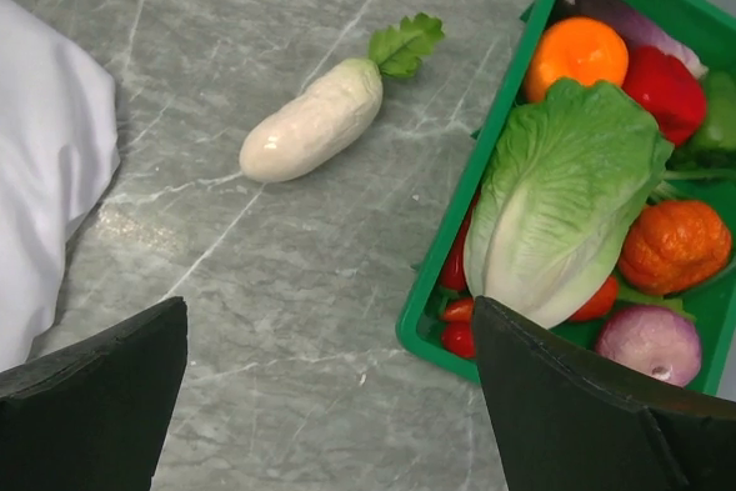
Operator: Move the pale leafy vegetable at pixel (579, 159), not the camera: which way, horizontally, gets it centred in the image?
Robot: Left
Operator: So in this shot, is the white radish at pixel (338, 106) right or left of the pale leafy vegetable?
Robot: Left
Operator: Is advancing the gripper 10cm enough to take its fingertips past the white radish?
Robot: No
